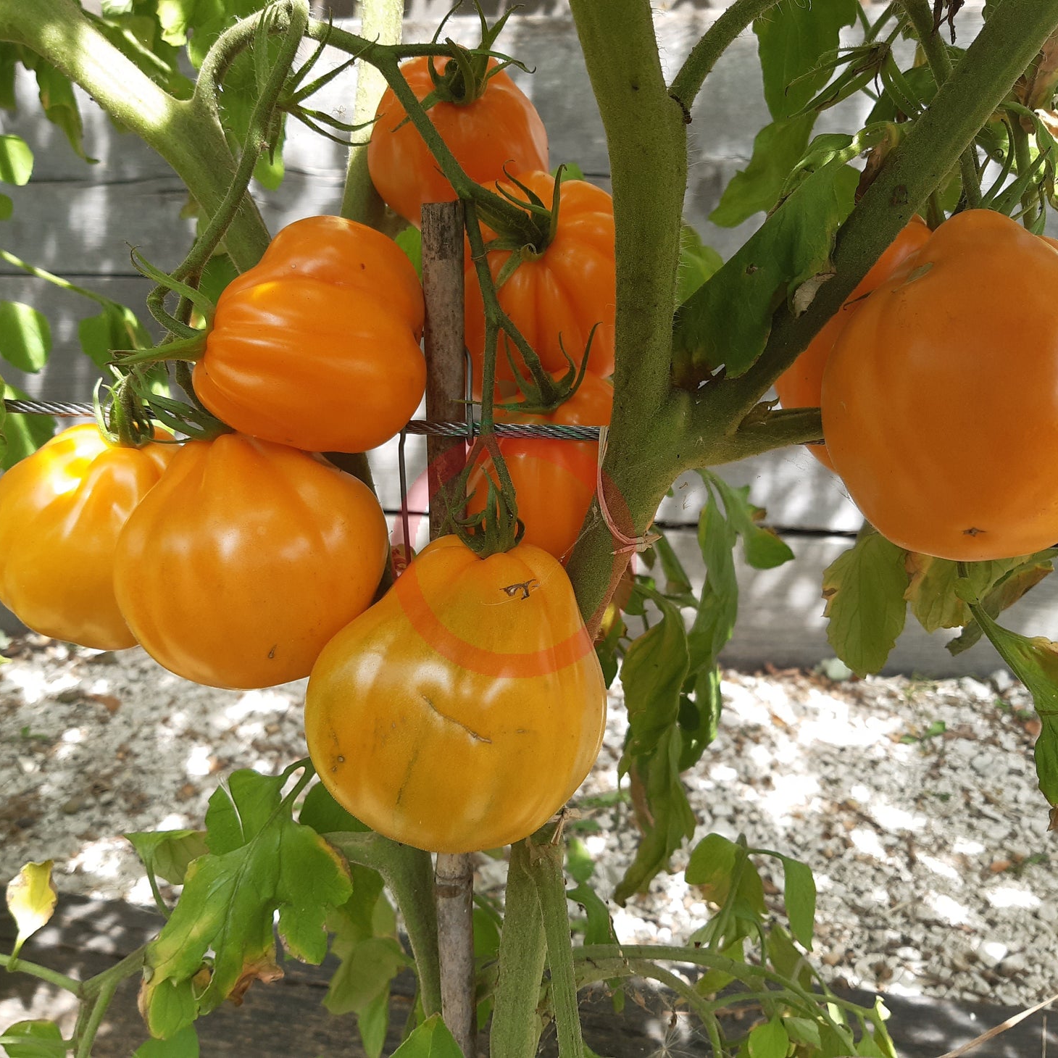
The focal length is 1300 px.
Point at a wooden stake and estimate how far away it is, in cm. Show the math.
Pixel: (443, 351)
Edge pixels: (440, 532), (443, 202)
Span in pixels = √((443 − 440)² + (532 − 202)²) = 330 px
Actual span ≈ 10.2 cm
Distance = focal length × actual span ÷ span in pixels = 1300 × 10.2 ÷ 330 = 40.2 cm
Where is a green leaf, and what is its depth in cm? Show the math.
Pixel: (772, 261)
Edge pixels: (698, 366), (879, 126)
Span in pixels = √((879 − 698)² + (366 − 126)²) = 301 px
Actual span ≈ 7.9 cm
Distance = focal length × actual span ÷ span in pixels = 1300 × 7.9 ÷ 301 = 34.1 cm
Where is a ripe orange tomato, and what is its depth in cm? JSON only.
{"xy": [990, 394], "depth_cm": 31.7}
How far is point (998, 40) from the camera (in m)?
0.322
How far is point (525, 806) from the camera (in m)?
0.348
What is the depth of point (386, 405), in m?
0.368
